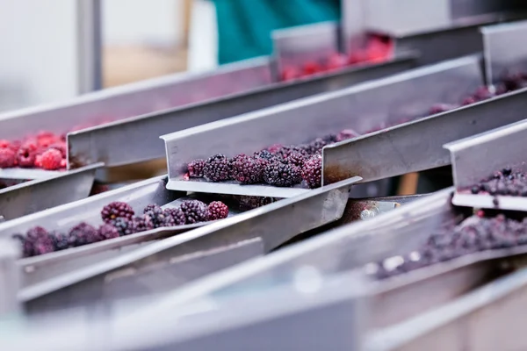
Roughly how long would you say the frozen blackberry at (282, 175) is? Approx. 2.4 centimeters
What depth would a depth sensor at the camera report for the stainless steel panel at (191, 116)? Approx. 80.8 centimeters
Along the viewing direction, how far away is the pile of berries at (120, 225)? Approx. 64.1 centimeters
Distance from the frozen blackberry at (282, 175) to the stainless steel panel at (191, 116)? Approx. 14.6 centimeters
